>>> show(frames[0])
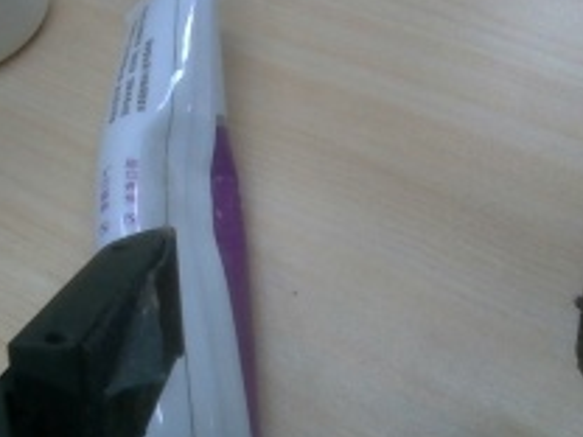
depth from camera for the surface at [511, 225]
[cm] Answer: about 15.8 centimeters
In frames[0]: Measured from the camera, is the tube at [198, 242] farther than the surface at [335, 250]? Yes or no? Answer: no
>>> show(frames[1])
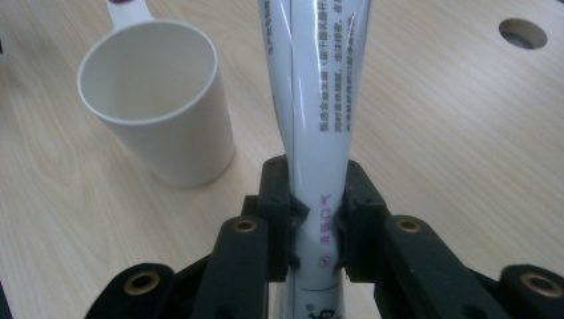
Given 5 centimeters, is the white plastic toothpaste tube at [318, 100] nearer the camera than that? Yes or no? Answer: no
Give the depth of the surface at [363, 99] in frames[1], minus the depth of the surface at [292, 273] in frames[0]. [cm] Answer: 11.2 centimeters
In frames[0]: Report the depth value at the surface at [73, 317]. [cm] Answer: about 7.0 centimeters
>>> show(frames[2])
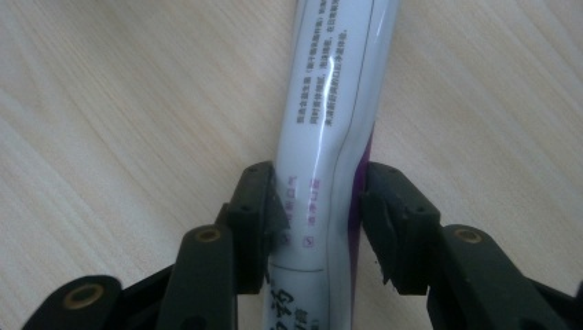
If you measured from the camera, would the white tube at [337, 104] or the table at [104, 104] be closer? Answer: the white tube
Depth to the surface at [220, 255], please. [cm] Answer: about 6.0 centimeters
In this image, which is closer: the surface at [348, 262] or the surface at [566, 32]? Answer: the surface at [348, 262]
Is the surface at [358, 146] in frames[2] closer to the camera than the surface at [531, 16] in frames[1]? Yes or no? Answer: yes
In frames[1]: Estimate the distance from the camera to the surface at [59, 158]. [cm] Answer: about 24.3 centimeters
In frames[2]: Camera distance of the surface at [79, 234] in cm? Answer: about 11.6 centimeters
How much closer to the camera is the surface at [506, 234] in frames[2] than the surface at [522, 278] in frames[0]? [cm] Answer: 2.9 centimeters
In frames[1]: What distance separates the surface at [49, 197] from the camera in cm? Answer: about 22.8 centimeters
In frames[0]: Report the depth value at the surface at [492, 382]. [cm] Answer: about 13.6 centimeters
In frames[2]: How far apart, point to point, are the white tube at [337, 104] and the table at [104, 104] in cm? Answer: about 9.5 centimeters
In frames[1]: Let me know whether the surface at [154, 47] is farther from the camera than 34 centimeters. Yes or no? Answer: no
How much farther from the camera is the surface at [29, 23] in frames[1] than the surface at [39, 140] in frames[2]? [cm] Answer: 19.7 centimeters
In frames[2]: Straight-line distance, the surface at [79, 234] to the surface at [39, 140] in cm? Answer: about 4.1 centimeters
